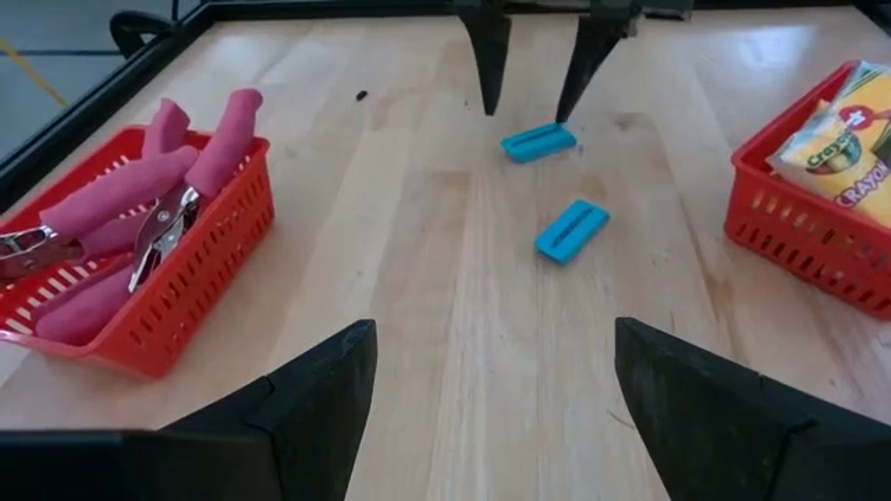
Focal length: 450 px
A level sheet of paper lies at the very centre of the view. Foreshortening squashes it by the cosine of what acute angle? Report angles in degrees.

42

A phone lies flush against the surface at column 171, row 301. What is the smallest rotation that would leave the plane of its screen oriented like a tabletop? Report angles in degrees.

81

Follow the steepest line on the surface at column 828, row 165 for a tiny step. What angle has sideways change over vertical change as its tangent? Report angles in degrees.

29

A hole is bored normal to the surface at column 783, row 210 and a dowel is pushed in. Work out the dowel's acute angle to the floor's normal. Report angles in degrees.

84

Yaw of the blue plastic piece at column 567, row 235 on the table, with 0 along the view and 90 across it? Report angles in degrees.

49

